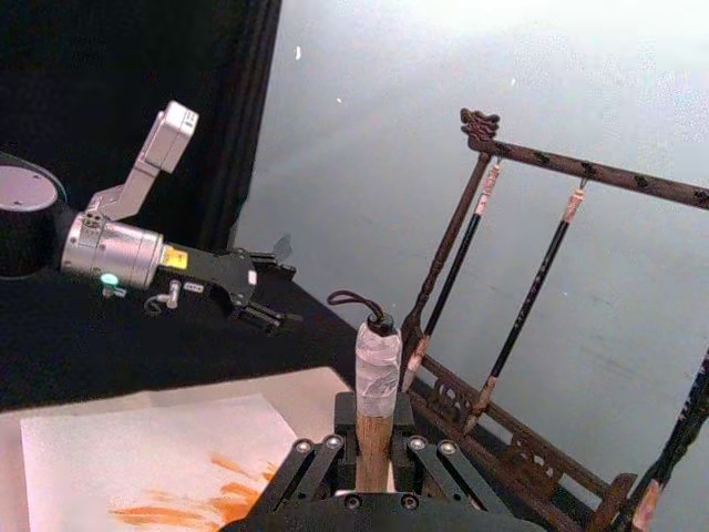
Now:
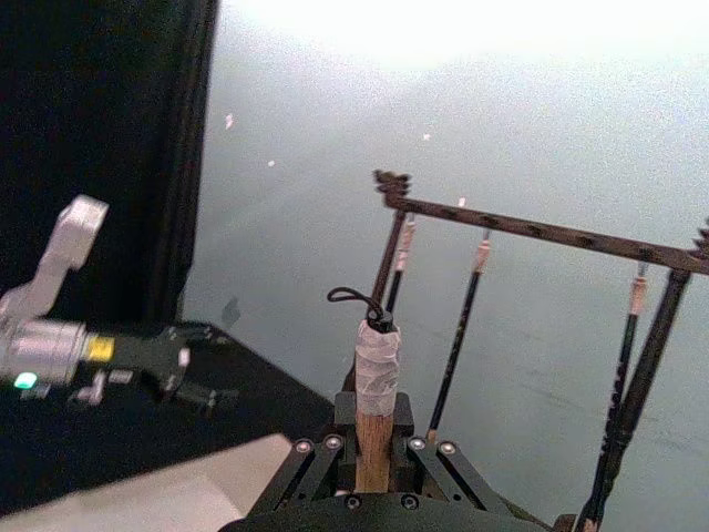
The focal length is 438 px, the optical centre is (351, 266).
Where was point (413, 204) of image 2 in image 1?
[502, 146]
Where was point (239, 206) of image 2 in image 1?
[303, 142]
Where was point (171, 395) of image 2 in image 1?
[240, 310]
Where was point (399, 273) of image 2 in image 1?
[477, 217]
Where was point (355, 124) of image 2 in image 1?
[436, 62]
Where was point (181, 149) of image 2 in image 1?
[248, 78]
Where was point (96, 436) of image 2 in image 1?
[163, 344]
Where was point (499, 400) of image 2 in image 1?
[557, 361]
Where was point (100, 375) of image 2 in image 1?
[175, 284]
